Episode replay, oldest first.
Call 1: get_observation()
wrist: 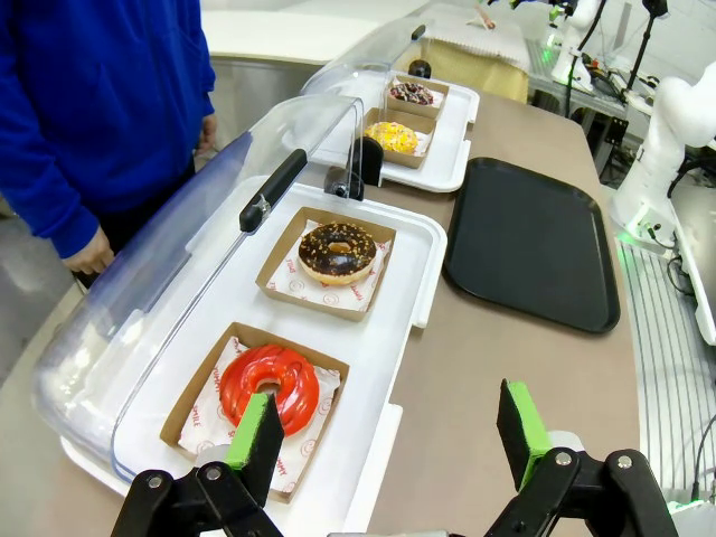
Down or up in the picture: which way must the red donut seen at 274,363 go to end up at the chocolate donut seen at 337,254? up
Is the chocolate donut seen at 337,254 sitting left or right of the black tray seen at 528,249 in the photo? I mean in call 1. left
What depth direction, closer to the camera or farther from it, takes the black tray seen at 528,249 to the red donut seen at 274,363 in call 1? closer
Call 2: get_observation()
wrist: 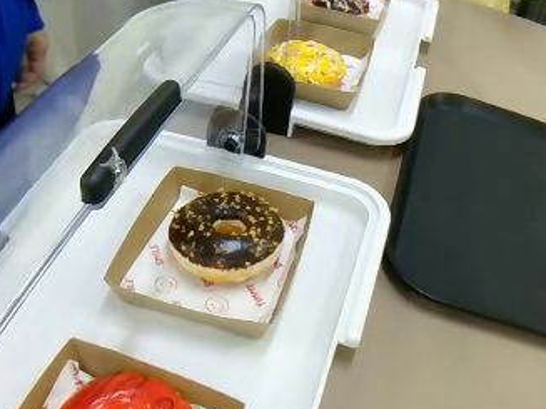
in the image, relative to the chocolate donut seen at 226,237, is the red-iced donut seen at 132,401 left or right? left
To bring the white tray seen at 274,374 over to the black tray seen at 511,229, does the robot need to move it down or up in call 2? up
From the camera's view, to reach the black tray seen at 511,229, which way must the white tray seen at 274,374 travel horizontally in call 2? right
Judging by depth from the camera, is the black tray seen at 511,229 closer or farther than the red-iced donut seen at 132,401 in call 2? farther
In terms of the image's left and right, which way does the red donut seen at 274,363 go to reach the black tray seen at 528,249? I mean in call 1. right
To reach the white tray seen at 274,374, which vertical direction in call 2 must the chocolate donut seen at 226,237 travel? down
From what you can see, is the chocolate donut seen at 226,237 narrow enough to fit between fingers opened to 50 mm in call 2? No
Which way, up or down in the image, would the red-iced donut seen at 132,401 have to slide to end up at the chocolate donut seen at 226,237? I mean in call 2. up
